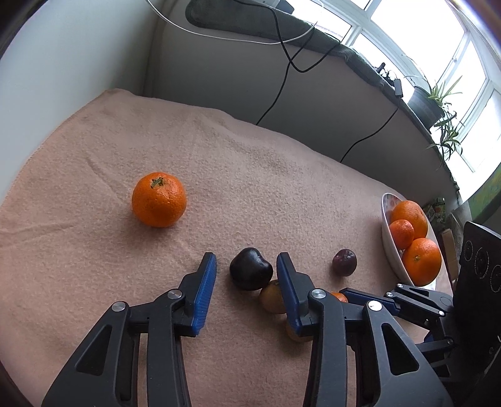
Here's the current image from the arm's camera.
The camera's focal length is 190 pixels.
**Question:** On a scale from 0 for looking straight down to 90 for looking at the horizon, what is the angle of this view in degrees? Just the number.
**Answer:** 43

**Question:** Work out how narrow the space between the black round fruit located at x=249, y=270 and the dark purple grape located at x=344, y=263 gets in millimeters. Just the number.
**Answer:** 70

